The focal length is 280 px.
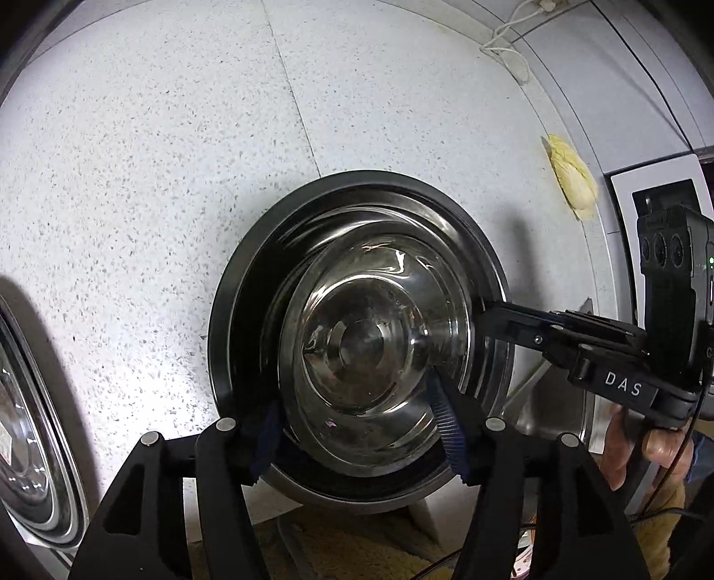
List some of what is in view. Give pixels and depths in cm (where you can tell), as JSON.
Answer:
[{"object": "yellow cloth", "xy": [574, 183], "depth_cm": 36.1}, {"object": "white speckled stone countertop", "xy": [134, 179]}, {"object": "smaller shiny steel bowl", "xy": [379, 339]}]

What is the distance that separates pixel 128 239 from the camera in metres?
0.11

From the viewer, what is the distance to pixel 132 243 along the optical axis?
0.12 m

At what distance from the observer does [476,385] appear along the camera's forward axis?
0.17 metres

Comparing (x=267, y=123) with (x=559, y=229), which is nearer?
(x=267, y=123)

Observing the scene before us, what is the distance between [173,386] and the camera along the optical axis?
122 mm

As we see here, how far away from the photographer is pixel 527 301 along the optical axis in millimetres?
270

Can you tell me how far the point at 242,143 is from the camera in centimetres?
14.8

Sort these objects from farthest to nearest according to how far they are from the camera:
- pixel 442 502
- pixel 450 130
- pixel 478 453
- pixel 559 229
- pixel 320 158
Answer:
pixel 559 229 → pixel 450 130 → pixel 442 502 → pixel 320 158 → pixel 478 453

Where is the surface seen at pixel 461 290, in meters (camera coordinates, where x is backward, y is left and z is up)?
(-0.155, -0.061, 0.006)

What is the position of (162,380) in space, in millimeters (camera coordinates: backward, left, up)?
(-119, 108, -44)

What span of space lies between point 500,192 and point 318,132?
0.21m

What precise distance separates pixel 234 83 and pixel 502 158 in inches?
12.07

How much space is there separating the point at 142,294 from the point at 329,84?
0.696ft

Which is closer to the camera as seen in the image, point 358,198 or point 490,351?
point 358,198

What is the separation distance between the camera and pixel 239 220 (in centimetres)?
14.9

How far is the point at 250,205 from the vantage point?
5.97 inches

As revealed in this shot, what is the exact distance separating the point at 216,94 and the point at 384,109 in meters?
0.14
